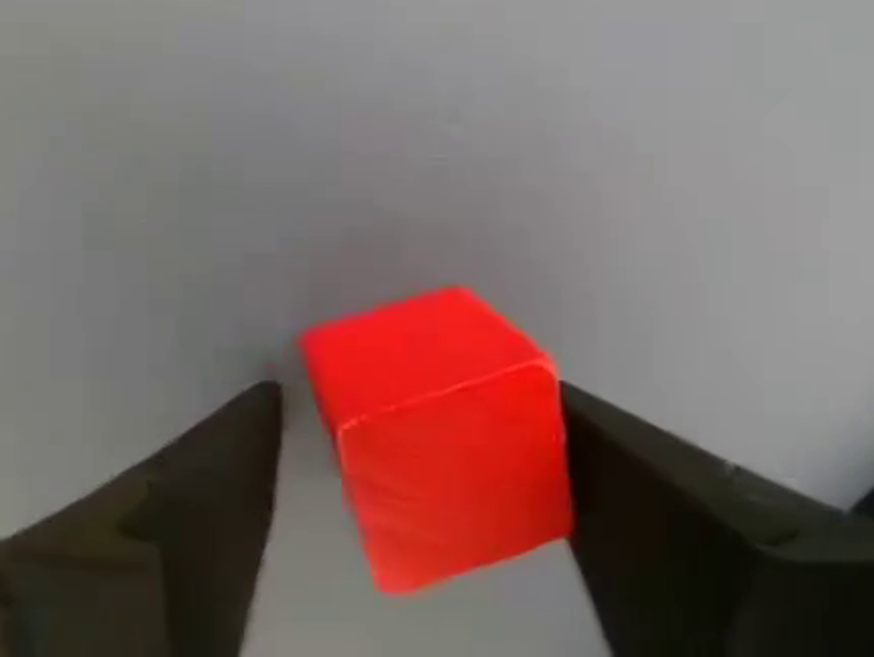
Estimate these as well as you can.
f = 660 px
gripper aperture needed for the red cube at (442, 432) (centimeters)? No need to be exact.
Probably around 3 centimeters.
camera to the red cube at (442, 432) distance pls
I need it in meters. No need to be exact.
It's roughly 0.08 meters from the lens.
